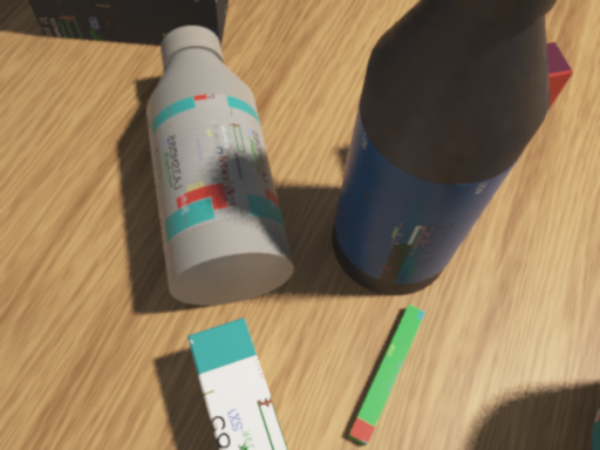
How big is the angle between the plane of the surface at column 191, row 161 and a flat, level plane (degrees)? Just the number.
18
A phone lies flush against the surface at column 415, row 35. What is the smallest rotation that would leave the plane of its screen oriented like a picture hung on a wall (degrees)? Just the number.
25
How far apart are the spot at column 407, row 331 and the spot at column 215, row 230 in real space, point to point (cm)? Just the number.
9.6
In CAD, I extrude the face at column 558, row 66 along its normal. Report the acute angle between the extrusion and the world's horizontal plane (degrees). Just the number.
89
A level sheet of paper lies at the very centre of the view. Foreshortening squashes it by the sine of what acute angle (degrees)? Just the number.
62
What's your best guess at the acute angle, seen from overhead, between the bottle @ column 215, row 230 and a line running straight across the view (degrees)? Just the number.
78
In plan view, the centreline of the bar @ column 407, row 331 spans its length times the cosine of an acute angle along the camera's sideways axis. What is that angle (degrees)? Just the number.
63
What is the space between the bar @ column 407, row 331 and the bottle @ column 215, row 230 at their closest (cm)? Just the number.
5.2
